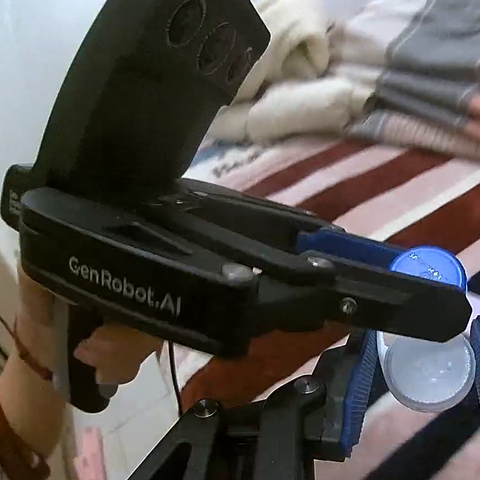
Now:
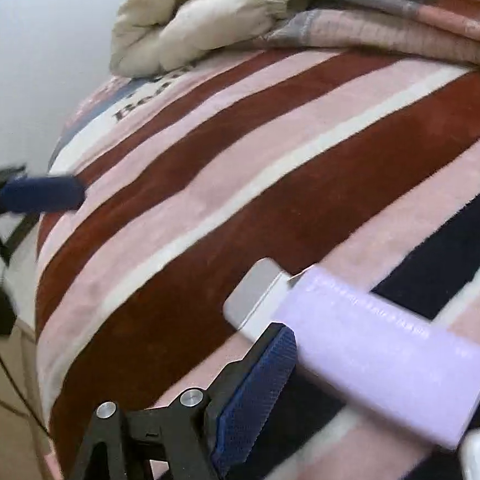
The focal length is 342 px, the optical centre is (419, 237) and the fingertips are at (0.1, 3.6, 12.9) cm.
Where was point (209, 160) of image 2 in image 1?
[328, 222]
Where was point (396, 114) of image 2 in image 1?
[454, 201]
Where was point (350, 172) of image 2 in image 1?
[427, 239]
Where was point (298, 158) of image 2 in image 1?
[393, 228]
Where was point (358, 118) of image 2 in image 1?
[429, 202]
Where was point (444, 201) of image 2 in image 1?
out of view
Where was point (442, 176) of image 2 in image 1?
out of view
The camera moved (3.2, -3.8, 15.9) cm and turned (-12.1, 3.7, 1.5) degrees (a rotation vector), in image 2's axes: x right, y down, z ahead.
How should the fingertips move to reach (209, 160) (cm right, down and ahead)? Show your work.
Match in image 1: (328, 222)
Lens distortion: too large to triangulate
Depth by eye ≈ 23.6 cm
Right of the camera ≈ -17.2 cm
Down from the camera ≈ -6.3 cm
Offset = (right, down, depth) − fingertips = (-17.2, -6.3, 23.6) − (0.1, 3.6, 12.9) = (-17.3, -9.9, 10.7) cm
Would closing now pinch that exact spot? no
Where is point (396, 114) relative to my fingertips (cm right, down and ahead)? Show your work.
Match in image 1: (454, 201)
Lens distortion: small
Without the rotation = (454, 201) rotated by (12.1, -3.7, -1.5) degrees = (431, 125)
Disparity in x = 431 − 396 = 35 px
Pixels from centre = 431 − 419 = 12 px
Depth = (focal length × move right − pixels from centre × move ahead) ÷ disparity = (342 × 3.2 − 12 × 15.9) ÷ 35 = (1094.4 − 190.8) ÷ 35 = 903.6 ÷ 35 = 25.8 cm
Right of the camera ≈ -1.8 cm
Down from the camera ≈ -9.7 cm
Offset = (right, down, depth) − fingertips = (-1.8, -9.7, 25.8) − (0.1, 3.6, 12.9) = (-1.9, -13.3, 12.9) cm
Would closing now pinch that exact spot? no
